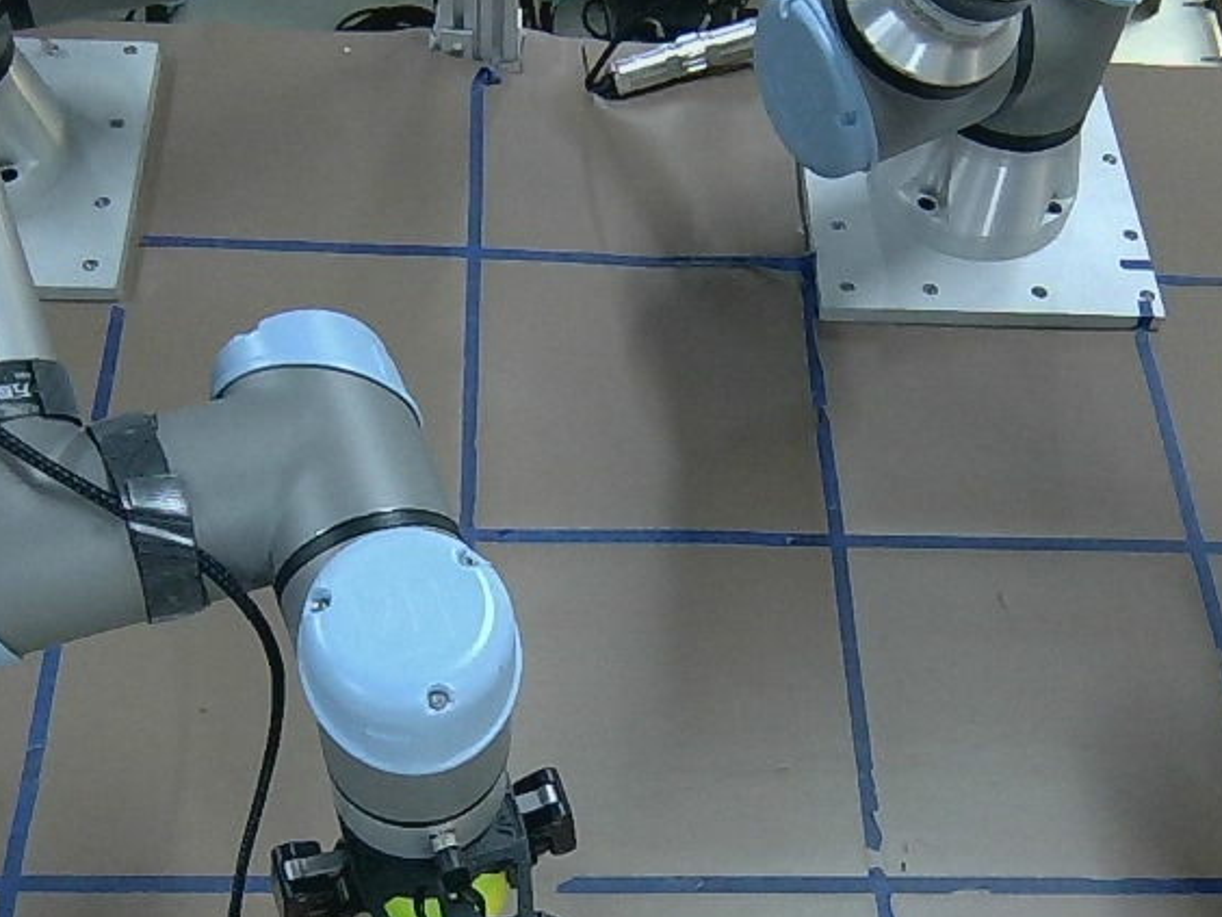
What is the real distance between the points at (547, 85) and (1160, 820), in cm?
71.4
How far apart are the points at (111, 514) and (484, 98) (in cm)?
72.8
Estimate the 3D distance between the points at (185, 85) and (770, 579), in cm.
60.9
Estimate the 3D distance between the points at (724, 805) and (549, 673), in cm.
13.5
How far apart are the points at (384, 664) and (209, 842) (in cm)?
39.4
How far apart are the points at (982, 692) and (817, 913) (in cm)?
18.5
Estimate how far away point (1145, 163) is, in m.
1.17
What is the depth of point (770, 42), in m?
0.93
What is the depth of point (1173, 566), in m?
0.98
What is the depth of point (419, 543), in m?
0.53
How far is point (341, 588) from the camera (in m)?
0.52
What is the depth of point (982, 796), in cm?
89.7
